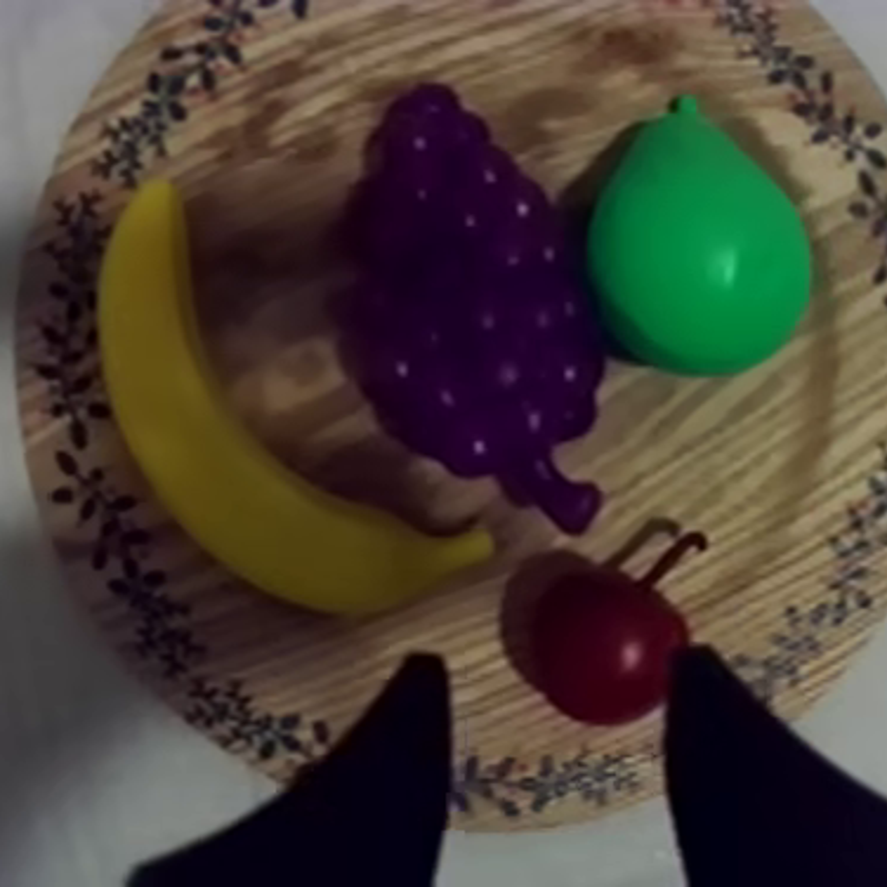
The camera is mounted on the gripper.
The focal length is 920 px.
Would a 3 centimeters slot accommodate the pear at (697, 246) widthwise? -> Nope
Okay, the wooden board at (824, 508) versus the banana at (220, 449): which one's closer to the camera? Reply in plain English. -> The banana is nearer the lens.
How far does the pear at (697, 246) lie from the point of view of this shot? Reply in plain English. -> 24.5 centimeters.
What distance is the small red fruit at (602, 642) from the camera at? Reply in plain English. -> 27.1 centimeters from the camera.
